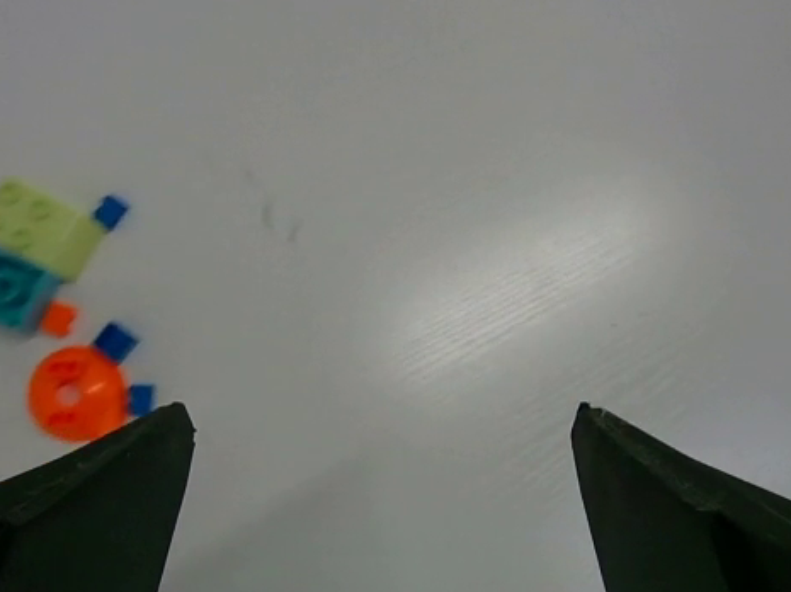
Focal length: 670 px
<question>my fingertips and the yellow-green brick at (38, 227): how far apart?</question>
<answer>0.248 m</answer>
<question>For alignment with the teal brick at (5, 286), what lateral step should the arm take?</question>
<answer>Left 0.183 m</answer>
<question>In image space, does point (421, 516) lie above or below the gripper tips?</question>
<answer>Below</answer>
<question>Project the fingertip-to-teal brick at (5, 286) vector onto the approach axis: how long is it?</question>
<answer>0.140 m</answer>
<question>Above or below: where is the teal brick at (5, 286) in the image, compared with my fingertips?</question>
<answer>Above</answer>
